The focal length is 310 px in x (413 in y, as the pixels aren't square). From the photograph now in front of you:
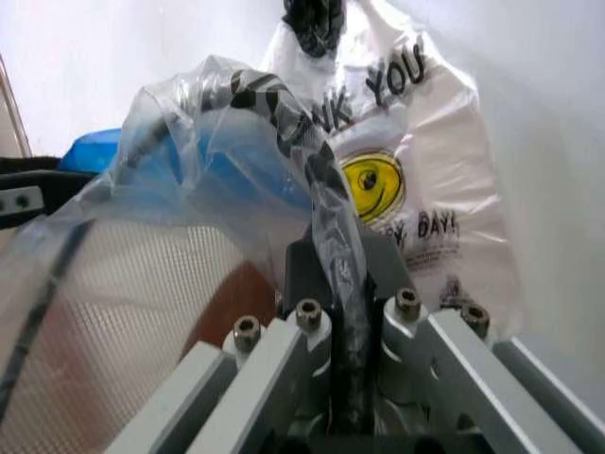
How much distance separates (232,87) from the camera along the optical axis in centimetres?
13.8

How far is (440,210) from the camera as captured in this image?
0.350 m

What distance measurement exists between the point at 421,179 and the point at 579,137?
6.36 inches

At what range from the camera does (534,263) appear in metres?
0.358

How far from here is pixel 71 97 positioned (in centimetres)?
66.7

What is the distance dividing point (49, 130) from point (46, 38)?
0.501 feet

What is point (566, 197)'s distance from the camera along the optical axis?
0.337 m

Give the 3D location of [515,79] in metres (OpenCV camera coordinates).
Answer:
(0.240, -0.124, 0.337)

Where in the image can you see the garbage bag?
[333, 223]

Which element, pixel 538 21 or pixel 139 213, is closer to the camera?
pixel 139 213

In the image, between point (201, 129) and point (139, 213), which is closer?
point (201, 129)

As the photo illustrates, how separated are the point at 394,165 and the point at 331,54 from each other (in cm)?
13.3

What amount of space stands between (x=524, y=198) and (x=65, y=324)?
17.29 inches

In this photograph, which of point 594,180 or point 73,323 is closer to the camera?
point 73,323

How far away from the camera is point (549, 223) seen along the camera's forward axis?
347 millimetres

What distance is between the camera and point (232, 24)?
46.8cm

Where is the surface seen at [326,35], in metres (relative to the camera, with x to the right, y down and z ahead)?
(0.035, -0.183, 0.387)

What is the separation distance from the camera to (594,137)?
1.046 ft
